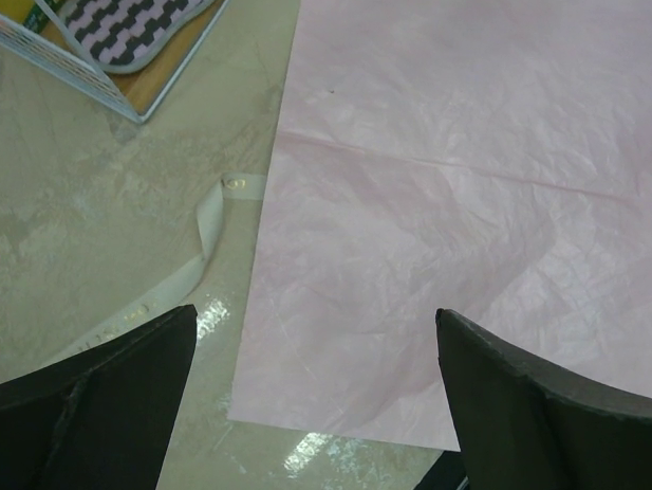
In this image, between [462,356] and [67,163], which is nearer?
[462,356]

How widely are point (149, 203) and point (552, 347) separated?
1.339ft

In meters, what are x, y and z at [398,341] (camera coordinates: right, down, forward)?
(0.068, 0.090, 0.381)

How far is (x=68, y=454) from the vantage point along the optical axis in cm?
7.8

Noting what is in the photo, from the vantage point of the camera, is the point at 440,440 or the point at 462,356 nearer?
the point at 462,356

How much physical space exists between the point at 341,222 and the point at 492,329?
17.8 cm

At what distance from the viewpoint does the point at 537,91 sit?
0.428 metres

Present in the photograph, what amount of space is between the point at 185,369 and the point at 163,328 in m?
0.025

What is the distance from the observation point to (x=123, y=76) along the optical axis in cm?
38.0

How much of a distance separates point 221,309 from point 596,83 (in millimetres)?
457

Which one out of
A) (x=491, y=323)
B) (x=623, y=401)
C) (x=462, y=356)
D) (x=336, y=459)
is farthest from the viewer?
(x=491, y=323)

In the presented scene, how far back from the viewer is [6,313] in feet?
1.185

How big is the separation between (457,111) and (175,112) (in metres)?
0.279

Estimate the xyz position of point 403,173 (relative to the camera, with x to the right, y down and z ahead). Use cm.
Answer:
(7.6, -7.1, 40.4)

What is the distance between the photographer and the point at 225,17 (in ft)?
1.358

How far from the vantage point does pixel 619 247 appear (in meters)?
0.412

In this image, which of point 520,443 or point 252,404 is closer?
point 520,443

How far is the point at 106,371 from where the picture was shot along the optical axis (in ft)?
0.295

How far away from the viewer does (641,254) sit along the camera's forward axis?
0.413 metres

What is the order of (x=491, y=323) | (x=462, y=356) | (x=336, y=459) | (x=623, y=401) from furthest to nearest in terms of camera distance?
(x=491, y=323), (x=336, y=459), (x=462, y=356), (x=623, y=401)

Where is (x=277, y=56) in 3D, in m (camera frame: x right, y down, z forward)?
(-0.049, -0.188, 0.413)

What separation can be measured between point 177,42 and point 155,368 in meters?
0.368

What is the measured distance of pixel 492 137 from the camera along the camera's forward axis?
417 mm
